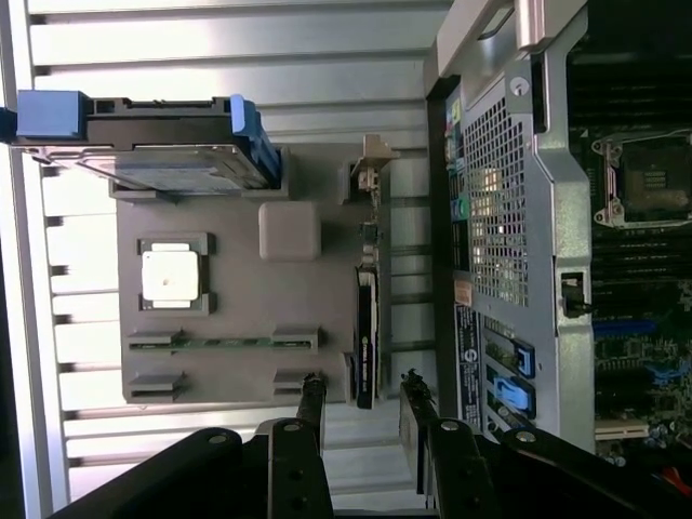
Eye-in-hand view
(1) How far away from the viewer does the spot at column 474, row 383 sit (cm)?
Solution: About 33.9 centimeters.
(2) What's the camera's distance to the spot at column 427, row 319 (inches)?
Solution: About 13.9 inches.
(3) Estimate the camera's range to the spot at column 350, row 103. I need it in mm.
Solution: About 345 millimeters.
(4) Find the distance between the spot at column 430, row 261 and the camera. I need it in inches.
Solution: About 13.8 inches.
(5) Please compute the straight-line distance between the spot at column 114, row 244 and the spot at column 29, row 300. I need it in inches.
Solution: About 3.3 inches.
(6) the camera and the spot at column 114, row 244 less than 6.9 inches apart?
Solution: No.
